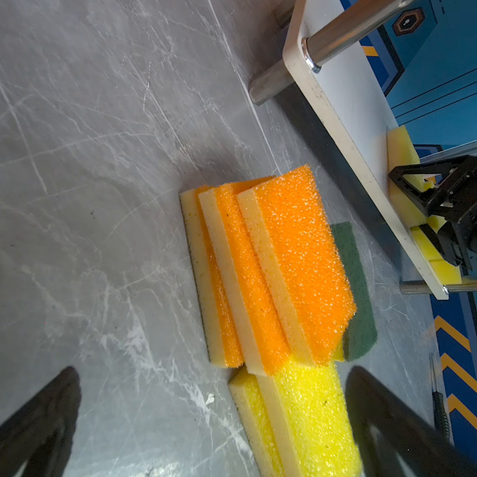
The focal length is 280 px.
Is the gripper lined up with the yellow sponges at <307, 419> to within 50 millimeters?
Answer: No
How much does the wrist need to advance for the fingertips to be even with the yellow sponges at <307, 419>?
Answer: Estimated 0.048 meters.
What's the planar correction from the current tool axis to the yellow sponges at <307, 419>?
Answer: You'd move 0.064 meters right and 0.102 meters down.
